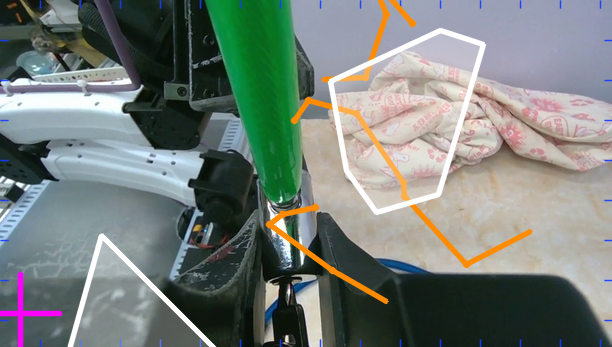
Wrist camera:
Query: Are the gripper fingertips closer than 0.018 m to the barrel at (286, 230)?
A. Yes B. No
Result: B
